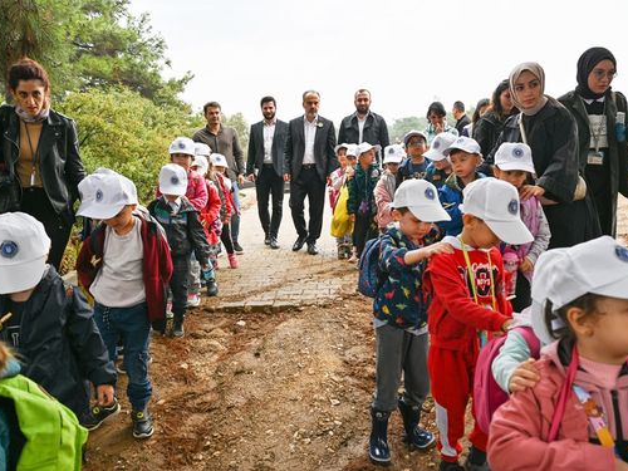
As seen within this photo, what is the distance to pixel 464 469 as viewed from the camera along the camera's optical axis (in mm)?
2879

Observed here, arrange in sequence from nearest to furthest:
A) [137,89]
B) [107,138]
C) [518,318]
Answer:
[518,318], [107,138], [137,89]

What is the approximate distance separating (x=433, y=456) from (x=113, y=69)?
1705cm

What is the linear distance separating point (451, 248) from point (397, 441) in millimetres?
1333

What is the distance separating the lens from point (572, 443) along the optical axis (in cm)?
146

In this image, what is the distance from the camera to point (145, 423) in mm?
3381

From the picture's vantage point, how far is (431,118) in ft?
26.7

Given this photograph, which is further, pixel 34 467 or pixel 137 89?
pixel 137 89

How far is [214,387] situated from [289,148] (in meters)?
4.61

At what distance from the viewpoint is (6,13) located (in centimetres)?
397

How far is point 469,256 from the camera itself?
8.54 ft

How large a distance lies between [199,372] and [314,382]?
3.11ft

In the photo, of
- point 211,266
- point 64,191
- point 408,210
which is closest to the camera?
point 408,210

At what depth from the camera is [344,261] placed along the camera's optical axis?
7.39 m

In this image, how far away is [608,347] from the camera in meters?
1.50

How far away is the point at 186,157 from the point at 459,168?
9.30ft

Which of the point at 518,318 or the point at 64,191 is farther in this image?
the point at 64,191

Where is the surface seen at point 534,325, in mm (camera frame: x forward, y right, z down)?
(1692, 659, 271)

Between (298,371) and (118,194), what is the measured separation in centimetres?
190

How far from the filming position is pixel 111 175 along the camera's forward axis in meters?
3.32

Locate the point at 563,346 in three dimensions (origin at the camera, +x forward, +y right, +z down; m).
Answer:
(1.61, 0.71, 0.31)

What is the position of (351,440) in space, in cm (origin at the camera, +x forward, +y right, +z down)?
(329, 22, 122)

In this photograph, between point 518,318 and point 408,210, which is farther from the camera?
point 408,210
